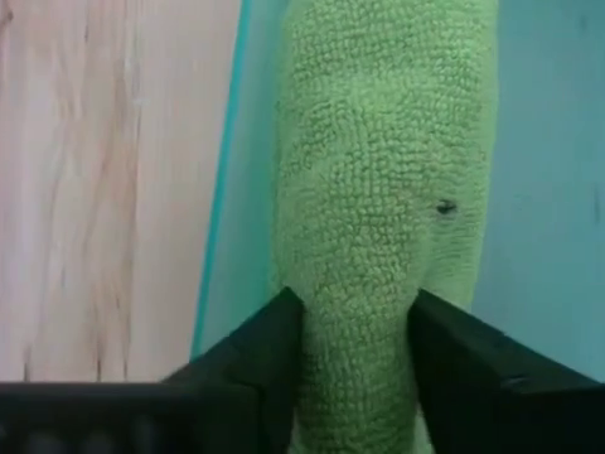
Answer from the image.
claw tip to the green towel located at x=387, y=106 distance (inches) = 2
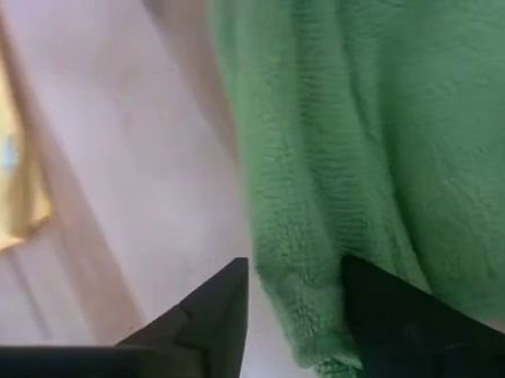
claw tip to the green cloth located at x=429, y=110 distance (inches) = 2
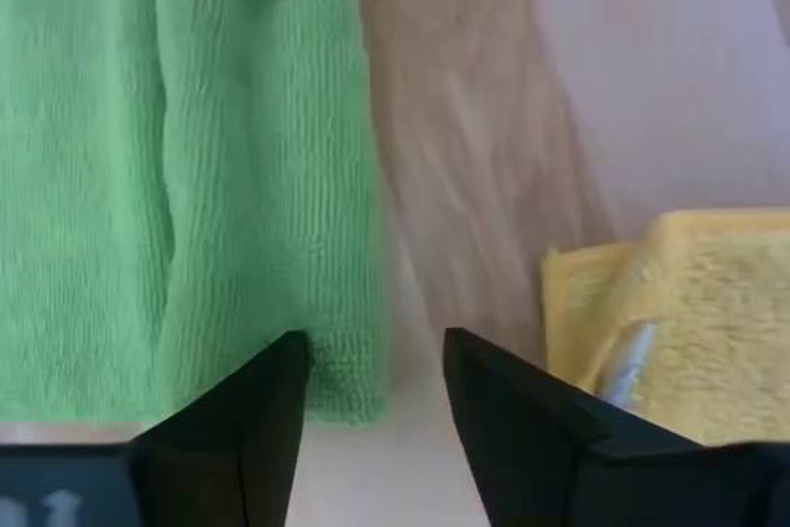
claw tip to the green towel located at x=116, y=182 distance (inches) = 3
